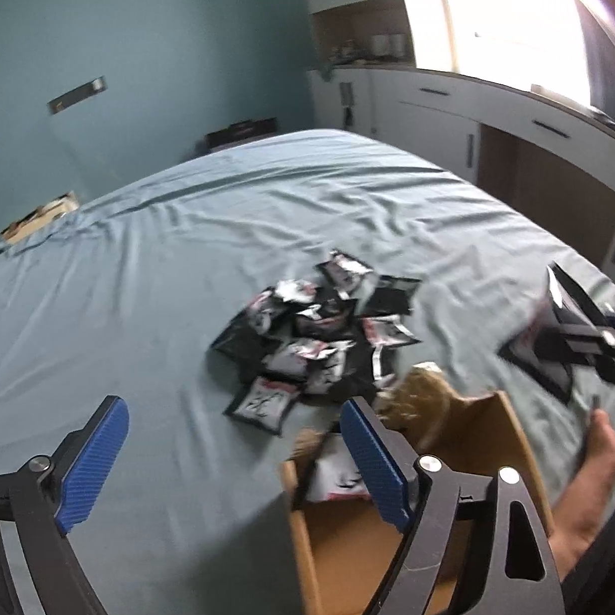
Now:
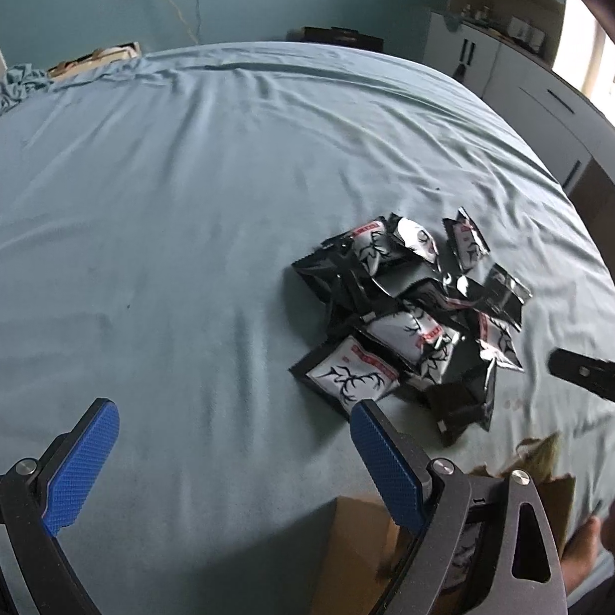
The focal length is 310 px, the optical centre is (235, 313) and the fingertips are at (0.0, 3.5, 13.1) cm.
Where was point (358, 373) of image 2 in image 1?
[266, 397]
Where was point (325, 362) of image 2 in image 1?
[245, 399]
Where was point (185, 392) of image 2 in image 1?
[157, 449]
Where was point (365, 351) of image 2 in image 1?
[270, 382]
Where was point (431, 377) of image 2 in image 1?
[329, 381]
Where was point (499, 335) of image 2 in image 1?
[385, 327]
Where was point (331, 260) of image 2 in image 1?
[234, 332]
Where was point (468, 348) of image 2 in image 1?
[363, 347]
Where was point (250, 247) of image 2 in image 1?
[180, 344]
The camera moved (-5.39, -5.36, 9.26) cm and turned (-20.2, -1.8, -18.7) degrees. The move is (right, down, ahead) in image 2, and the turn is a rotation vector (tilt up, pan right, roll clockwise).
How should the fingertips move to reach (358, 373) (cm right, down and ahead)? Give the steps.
Match in image 1: (266, 397)
Lens distortion: too large to triangulate
Depth by eye ≈ 19.0 cm
Right of the camera ≈ 8.1 cm
Down from the camera ≈ 4.0 cm
Offset = (right, down, depth) − fingertips = (8.1, 4.0, 19.0) − (0.0, 3.5, 13.1) = (8.1, 0.5, 5.9) cm
If I closed now, would that point be between the fingertips? no
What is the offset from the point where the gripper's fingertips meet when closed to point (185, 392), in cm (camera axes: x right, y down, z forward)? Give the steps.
Match in image 1: (157, 449)
Lens distortion: too large to triangulate
Depth by eye ≈ 20.6 cm
Right of the camera ≈ -3.4 cm
Down from the camera ≈ 5.4 cm
Offset = (right, down, depth) − fingertips = (-3.4, 5.4, 20.6) − (0.0, 3.5, 13.1) = (-3.4, 1.9, 7.5) cm
If I closed now, would that point be between the fingertips? no
